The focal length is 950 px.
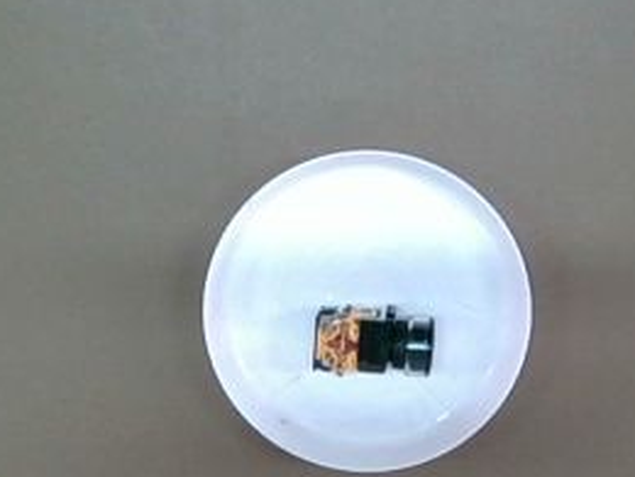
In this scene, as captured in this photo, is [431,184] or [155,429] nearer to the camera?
[431,184]

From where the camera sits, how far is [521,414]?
0.56 meters

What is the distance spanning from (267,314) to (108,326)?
0.09 m

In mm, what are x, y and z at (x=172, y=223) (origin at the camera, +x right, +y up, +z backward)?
(-81, 7, -553)

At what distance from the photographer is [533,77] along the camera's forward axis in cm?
53.2

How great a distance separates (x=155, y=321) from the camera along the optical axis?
22.08 inches

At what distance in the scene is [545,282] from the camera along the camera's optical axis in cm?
54.5

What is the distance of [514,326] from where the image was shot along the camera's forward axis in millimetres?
536

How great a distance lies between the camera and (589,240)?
54.0 cm

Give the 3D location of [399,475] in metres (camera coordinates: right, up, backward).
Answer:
(0.050, -0.145, -0.564)

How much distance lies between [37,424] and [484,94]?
32.5 cm

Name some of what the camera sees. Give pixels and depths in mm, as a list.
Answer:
- switch (370, 343): 526 mm

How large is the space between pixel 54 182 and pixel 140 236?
55mm

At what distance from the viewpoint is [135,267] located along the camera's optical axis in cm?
55.8

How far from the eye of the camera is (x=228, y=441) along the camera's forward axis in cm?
56.7

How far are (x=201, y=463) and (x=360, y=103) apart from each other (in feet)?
0.76

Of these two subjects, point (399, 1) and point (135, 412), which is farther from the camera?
point (135, 412)
